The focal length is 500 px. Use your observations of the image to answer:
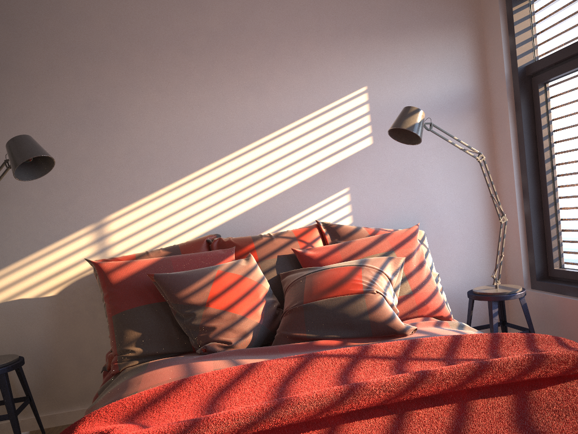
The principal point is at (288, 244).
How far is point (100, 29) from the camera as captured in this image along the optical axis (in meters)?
2.96

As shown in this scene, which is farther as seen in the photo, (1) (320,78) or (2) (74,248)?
(1) (320,78)

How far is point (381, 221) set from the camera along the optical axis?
131 inches

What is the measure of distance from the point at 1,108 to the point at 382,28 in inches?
94.2

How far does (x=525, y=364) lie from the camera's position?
1.32m

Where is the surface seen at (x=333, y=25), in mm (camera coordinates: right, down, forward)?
(289, -1412, 3221)

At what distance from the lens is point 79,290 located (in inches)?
118

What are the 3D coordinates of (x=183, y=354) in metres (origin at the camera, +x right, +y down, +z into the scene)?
(-0.50, 0.52, 2.35)

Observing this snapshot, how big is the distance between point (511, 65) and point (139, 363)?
290 cm

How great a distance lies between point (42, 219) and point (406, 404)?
2.46m

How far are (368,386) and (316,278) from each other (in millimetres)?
1159

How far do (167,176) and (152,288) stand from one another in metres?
0.89

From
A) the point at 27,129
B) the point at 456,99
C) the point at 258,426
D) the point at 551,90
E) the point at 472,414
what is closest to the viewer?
the point at 258,426

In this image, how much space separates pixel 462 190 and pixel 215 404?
258 cm

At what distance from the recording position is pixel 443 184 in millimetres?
3400

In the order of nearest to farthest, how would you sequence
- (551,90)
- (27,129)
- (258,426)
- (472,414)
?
(258,426), (472,414), (27,129), (551,90)

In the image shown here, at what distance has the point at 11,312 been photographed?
2927mm

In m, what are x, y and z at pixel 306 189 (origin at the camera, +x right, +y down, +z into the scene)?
(0.11, -0.35, 3.23)

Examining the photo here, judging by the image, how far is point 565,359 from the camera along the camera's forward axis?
1.34 metres

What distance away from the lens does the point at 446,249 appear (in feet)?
11.2

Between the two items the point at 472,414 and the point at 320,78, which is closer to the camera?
the point at 472,414

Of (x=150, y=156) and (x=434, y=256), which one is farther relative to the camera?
(x=434, y=256)

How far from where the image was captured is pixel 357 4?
324 centimetres
